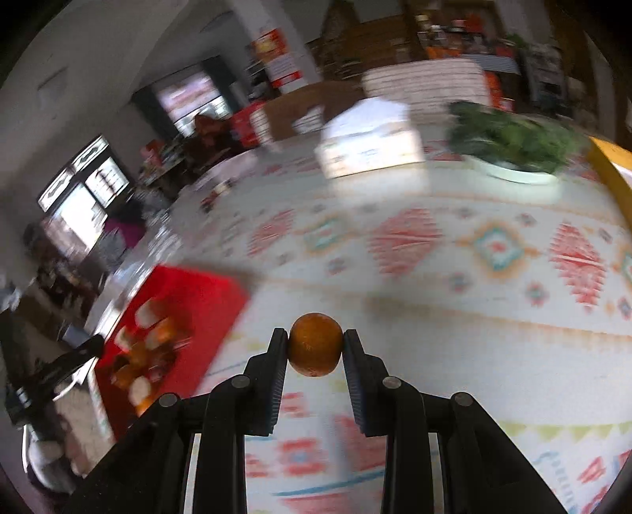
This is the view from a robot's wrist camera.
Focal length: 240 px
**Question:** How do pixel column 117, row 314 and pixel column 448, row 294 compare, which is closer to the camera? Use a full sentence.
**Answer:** Of pixel column 117, row 314 and pixel column 448, row 294, the shallower in depth is pixel column 448, row 294.

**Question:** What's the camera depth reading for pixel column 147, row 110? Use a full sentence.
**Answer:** Along the camera's viewing axis, pixel column 147, row 110 is 345.4 cm out.

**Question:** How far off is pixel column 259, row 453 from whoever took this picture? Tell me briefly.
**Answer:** Pixel column 259, row 453 is at a depth of 14.1 cm.

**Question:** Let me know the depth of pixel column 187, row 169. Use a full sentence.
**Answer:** The camera sees pixel column 187, row 169 at a depth of 314.5 cm.

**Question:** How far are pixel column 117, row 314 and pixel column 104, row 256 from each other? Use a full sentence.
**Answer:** In the real scene, pixel column 117, row 314 and pixel column 104, row 256 are separated by 78.4 cm, point to point.

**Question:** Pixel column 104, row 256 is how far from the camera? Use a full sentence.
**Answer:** Pixel column 104, row 256 has a depth from the camera of 86.9 cm.

